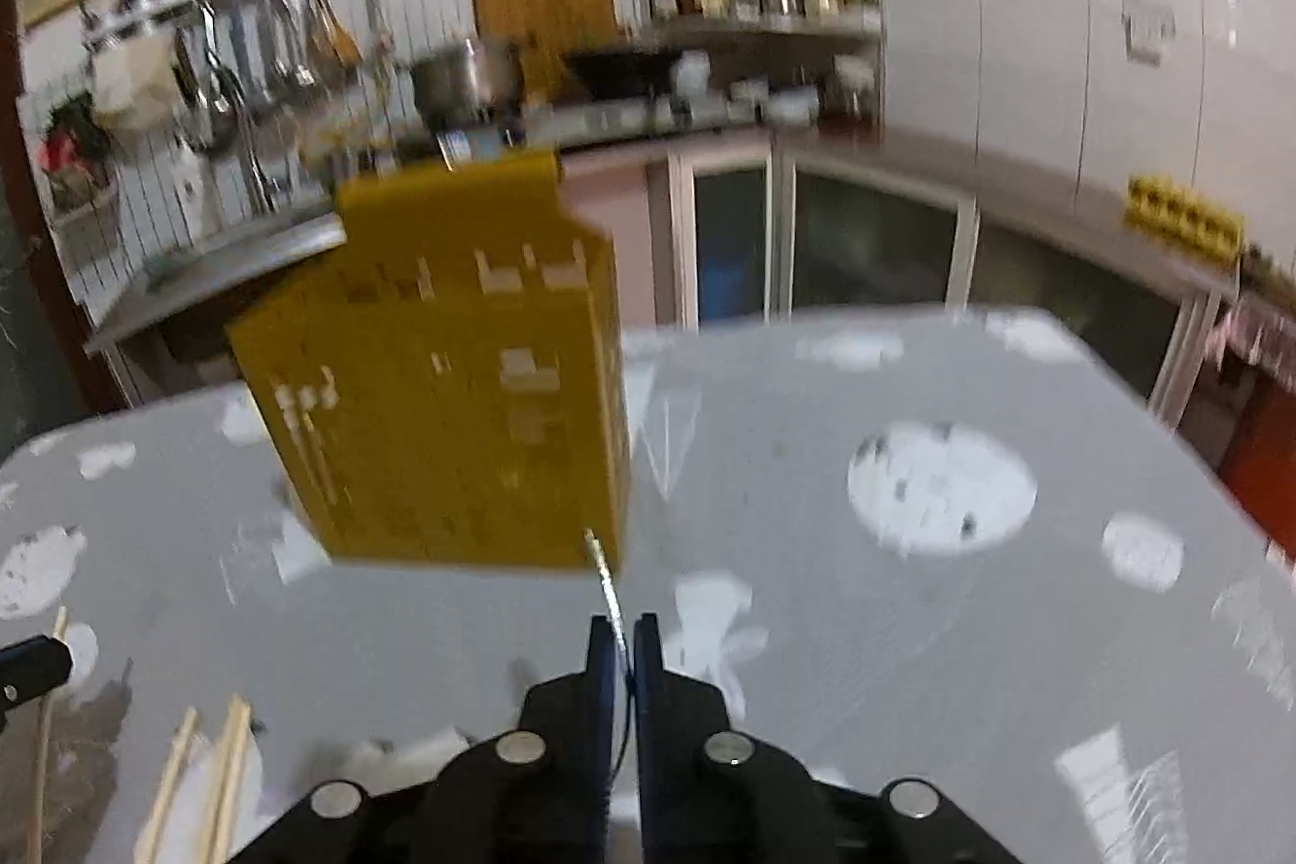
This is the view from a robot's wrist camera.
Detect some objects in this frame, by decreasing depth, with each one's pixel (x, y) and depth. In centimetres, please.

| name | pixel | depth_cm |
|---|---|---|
| metal cooking pot | [471, 81] | 101.0 |
| yellow egg tray | [441, 383] | 20.9 |

